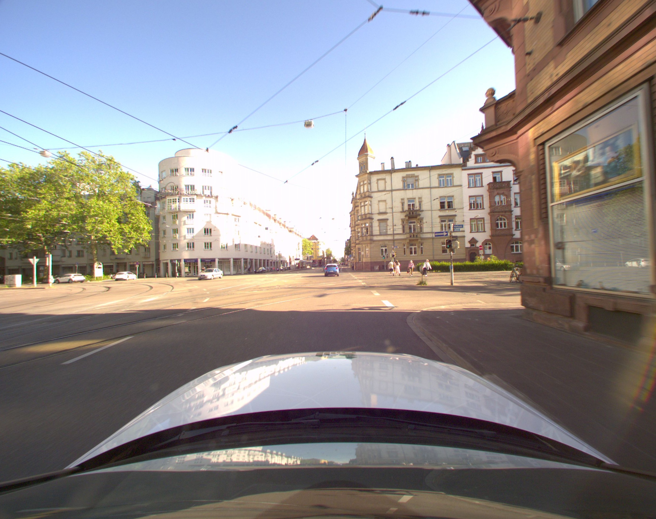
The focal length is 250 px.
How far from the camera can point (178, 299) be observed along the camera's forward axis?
12.1 meters

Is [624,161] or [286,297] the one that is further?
[286,297]

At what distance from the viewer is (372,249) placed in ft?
146

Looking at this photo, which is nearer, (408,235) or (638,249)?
(638,249)

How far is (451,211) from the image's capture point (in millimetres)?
42296

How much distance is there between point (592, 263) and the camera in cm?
464

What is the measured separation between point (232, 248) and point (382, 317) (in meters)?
49.5

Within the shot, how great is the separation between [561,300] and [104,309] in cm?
1435

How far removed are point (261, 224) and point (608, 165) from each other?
213 feet

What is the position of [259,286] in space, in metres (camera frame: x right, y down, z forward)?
(-5.52, 2.12, 18.50)

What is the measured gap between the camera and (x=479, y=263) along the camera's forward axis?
97.9ft

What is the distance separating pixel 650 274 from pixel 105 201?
197 ft

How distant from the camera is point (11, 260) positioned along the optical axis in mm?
57472

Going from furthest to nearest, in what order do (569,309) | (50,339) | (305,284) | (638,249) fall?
(305,284)
(50,339)
(569,309)
(638,249)

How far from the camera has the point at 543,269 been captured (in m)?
5.41

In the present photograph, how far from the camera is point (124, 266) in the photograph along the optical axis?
5838 centimetres

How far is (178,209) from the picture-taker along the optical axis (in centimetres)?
4673

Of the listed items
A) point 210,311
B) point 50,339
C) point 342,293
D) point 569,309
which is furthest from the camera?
point 342,293

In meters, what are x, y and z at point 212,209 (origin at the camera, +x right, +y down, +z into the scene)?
(-23.51, -9.31, 48.10)

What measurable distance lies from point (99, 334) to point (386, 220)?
42.0 metres

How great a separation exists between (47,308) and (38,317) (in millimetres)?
3376

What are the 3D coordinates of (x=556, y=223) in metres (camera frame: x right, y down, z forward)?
(4.85, -0.73, 5.32)
